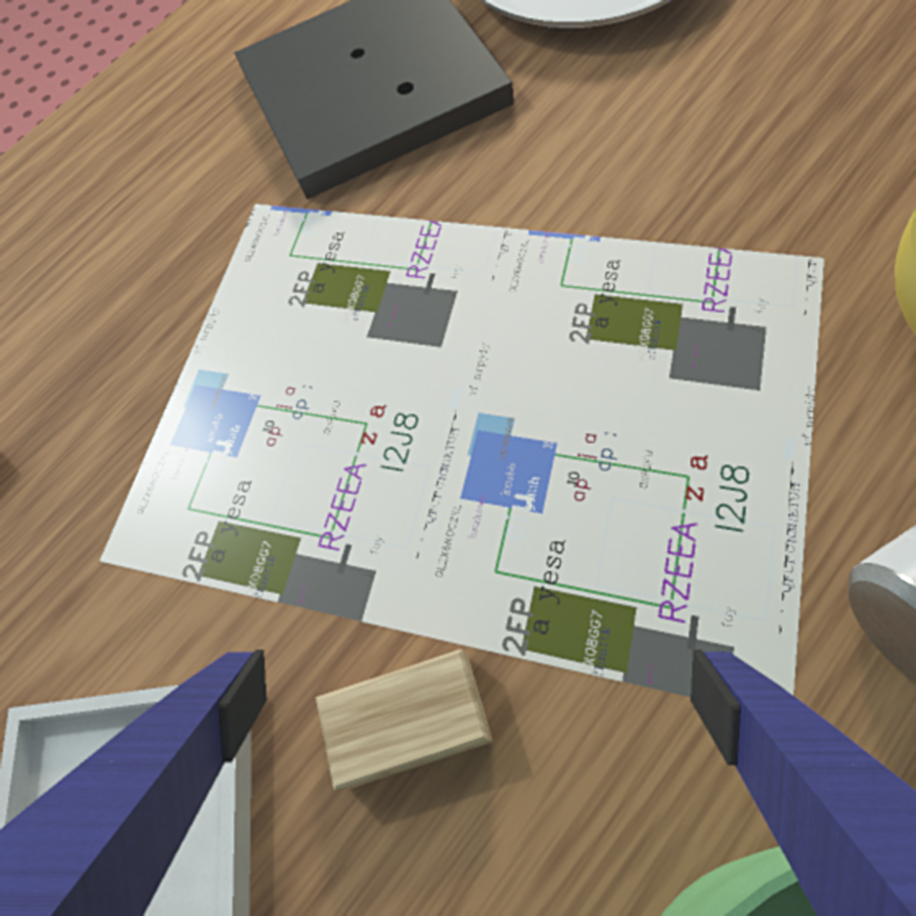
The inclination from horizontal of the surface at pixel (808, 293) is 0 deg.
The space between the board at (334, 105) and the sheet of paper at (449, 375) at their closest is 7 mm.
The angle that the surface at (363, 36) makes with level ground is 0 deg.
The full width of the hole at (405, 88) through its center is 10 mm.
